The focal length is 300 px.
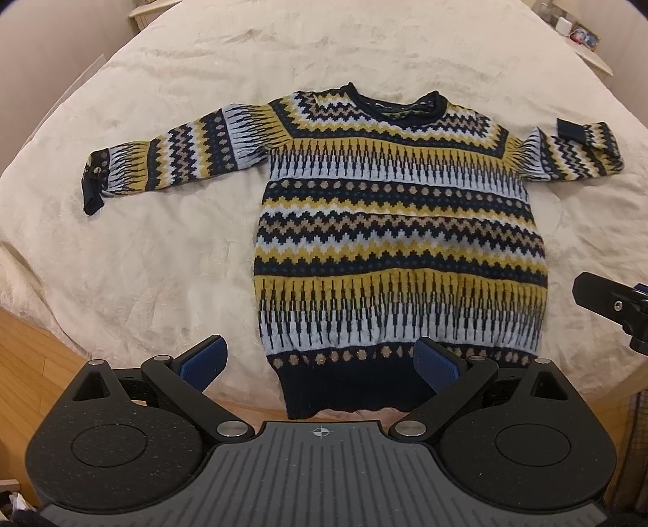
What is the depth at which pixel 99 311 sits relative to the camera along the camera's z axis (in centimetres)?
32.7

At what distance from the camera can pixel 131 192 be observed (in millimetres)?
391

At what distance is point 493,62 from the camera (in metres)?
0.553

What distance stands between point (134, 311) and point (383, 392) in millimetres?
316

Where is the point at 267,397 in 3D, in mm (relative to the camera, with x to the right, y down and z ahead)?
(-62, 141, 310)

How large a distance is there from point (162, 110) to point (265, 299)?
452mm

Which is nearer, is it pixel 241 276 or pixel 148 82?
pixel 241 276

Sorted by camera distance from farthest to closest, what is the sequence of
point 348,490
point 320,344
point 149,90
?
point 149,90 → point 320,344 → point 348,490

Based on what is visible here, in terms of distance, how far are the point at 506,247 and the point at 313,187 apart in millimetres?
266

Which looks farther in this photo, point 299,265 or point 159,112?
point 159,112

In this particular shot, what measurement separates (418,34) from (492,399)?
2.859 ft

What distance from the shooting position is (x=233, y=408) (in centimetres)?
30.5

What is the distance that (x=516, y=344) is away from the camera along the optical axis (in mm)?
298

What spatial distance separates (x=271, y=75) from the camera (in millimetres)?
499

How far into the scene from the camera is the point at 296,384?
30.1cm

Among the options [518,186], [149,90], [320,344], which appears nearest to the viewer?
[320,344]

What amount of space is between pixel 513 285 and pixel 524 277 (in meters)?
0.023

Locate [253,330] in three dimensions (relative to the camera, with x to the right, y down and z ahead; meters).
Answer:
(-0.077, 0.067, 0.322)

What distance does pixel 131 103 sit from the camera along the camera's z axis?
0.479 m

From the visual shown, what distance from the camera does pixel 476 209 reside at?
0.368 meters

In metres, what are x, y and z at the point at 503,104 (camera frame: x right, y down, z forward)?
(0.380, -0.351, 0.482)

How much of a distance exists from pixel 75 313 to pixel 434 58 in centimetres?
85.9

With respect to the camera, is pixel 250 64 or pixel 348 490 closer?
pixel 348 490
